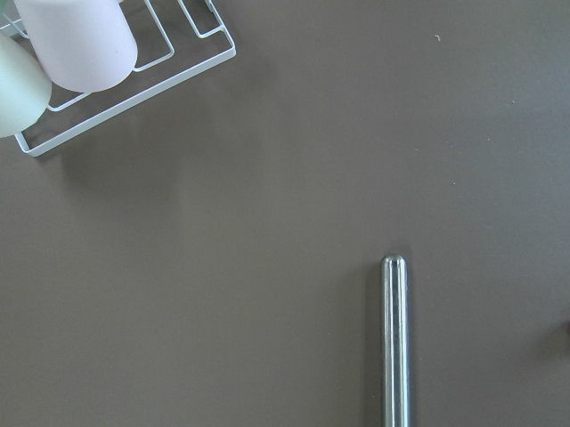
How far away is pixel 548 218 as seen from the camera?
40.4 centimetres

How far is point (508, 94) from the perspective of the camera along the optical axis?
421mm

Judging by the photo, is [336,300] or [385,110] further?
[385,110]

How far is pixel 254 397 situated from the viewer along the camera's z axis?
14.81 inches

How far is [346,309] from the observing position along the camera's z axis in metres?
0.388

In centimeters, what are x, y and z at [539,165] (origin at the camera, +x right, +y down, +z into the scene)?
(25.3, -5.1, 41.1)

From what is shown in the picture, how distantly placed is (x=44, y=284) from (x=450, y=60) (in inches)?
17.94

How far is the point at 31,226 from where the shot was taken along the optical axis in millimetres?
394

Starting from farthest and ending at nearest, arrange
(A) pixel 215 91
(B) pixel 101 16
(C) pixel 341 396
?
(A) pixel 215 91
(C) pixel 341 396
(B) pixel 101 16

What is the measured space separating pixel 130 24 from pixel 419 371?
0.443 metres

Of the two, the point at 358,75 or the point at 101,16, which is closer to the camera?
the point at 101,16

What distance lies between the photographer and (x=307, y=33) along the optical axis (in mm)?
426

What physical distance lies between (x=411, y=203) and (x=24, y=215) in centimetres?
37.2

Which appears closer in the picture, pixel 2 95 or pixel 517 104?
pixel 2 95

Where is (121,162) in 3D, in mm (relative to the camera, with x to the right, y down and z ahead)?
(-160, -52, 404)

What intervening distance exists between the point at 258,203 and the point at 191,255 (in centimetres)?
8.1

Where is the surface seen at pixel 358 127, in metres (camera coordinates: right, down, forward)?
(0.073, -0.088, 0.413)

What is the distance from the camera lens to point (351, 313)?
38.8 centimetres

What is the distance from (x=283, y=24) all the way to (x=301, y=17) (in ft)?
0.066

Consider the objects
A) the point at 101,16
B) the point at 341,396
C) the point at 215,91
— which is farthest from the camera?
the point at 215,91

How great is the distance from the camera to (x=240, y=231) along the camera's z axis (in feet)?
1.301

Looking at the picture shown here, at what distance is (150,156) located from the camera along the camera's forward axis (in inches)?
15.97

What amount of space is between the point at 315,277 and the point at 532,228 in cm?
21.7
